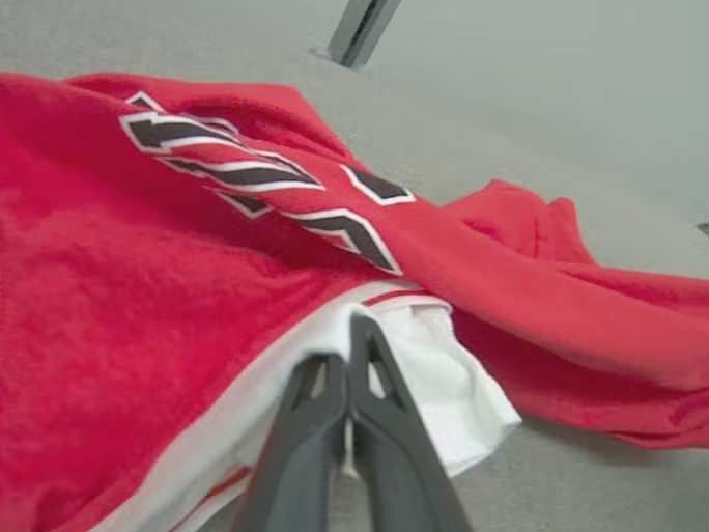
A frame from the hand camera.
Along the camera's viewing axis, point (263, 208) is 6.6 inches out.
Point (542, 429) lies at roughly 10.3 inches from the camera.
The camera's distance to point (657, 24) is greater than its distance to point (130, 230) by 25.5 inches.
The straight-line distance between point (657, 24) and point (542, 429) is 31.9 inches.
The distance between the lens and point (619, 88) is 34.7 inches.
Measured from the camera, point (27, 240) is 5.4 inches away.
The distance between the lens and point (258, 314) is 6.3 inches.
